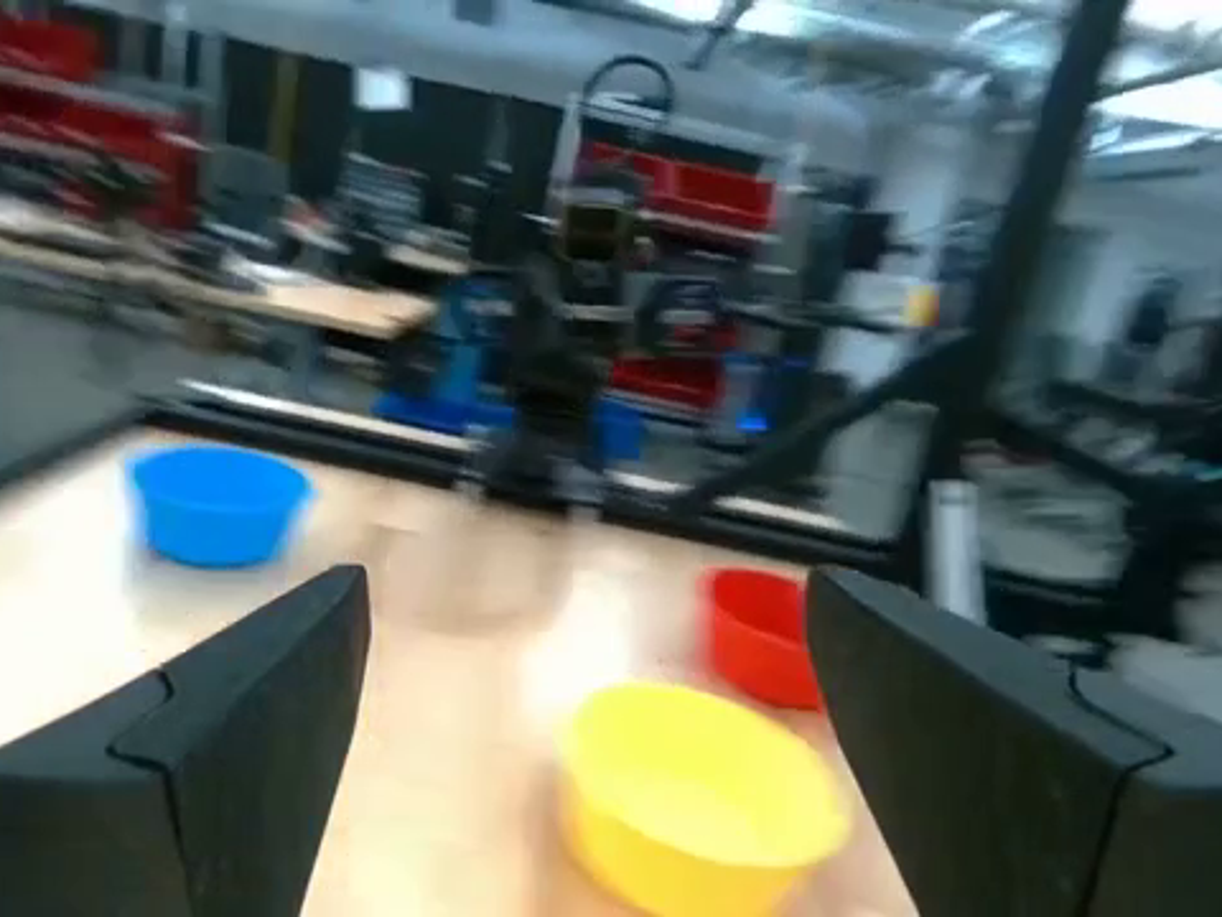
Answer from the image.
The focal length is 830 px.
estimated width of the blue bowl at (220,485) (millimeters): 99
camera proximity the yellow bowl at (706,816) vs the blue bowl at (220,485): yellow bowl
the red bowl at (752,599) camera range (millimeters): 588
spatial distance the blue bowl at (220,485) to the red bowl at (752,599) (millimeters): 389
